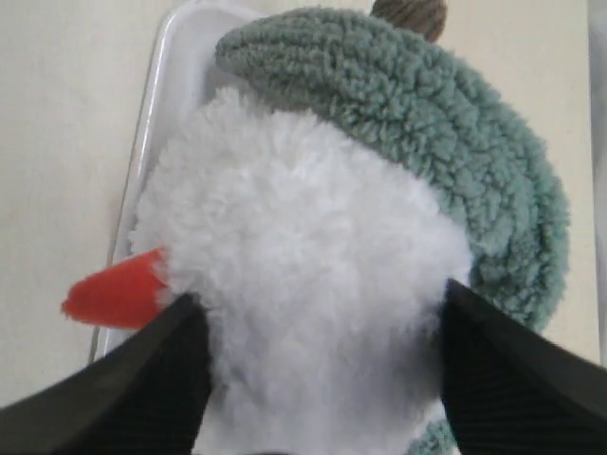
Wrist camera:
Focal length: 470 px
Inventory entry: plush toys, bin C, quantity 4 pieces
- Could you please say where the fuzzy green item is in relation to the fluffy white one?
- The fuzzy green item is right next to the fluffy white one, partly behind it.
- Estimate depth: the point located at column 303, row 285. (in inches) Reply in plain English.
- The photo places the point located at column 303, row 285 at a depth of 4.2 in.
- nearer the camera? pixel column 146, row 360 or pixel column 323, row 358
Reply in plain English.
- Depth-wise, of pixel column 146, row 360 and pixel column 323, row 358, the nearer is pixel column 146, row 360.
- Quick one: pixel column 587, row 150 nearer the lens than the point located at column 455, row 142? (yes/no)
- No.
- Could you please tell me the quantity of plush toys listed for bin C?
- The listed quantity of plush toys for bin C is 4 pieces.
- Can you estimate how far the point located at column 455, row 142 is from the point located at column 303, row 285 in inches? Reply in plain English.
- The direct distance between the point located at column 303, row 285 and the point located at column 455, row 142 works out to 2.0 in.
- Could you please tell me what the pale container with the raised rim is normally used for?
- Holding or carrying items
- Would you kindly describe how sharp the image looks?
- Soft and somewhat blurry
